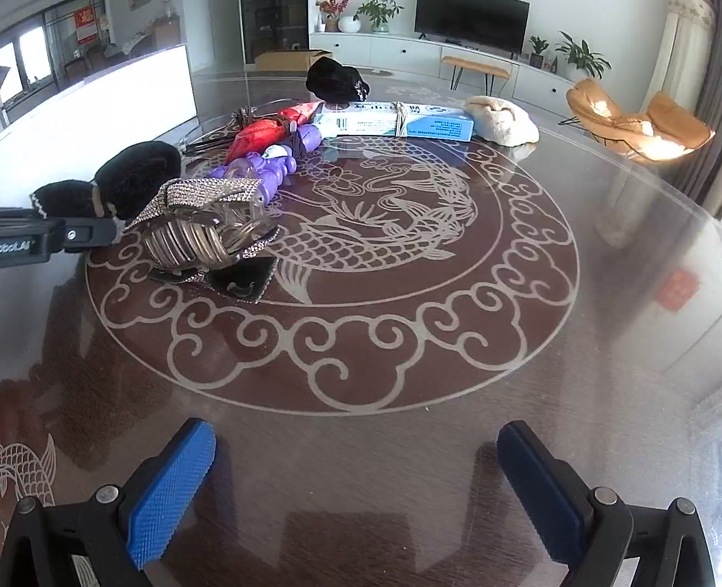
For this photo, is the spot at pixel 125,500 or the spot at pixel 92,332 closer to the camera?
(A) the spot at pixel 125,500
(B) the spot at pixel 92,332
-> (A)
How far into the scene is the spot at pixel 483,565, counting from the camera?
(A) 14.6 cm
(B) 7.8 cm
-> (B)
Range to the spot at pixel 284,543?
(A) 8.3 cm
(B) 12.7 cm
-> (A)
Given the spot at pixel 288,325 and the spot at pixel 422,48, return the one closer to the camera.
(A) the spot at pixel 422,48
(B) the spot at pixel 288,325
-> (B)
Work out how far the spot at pixel 274,160 is from the camera's viewpoint.
(A) 66.2 cm
(B) 11.3 cm
(C) 20.4 cm
(D) 36.7 cm
-> (C)
